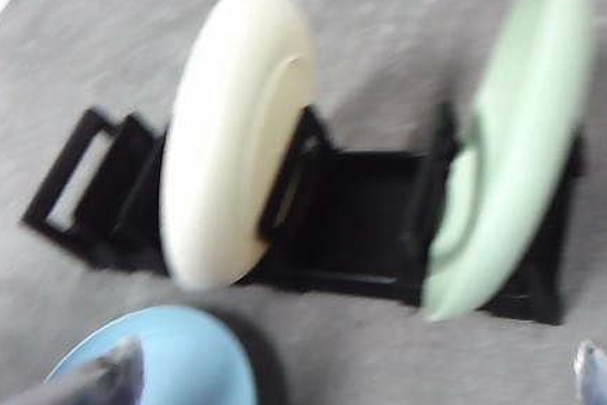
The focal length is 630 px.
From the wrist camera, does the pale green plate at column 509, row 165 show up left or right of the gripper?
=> Right.
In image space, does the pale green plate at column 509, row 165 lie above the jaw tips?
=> Yes.
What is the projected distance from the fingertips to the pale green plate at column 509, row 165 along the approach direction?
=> ~123 millimetres.
